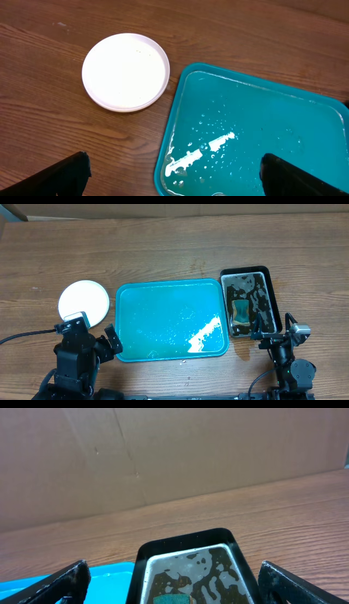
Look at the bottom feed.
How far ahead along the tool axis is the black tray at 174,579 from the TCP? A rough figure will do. Approx. 0.16 meters
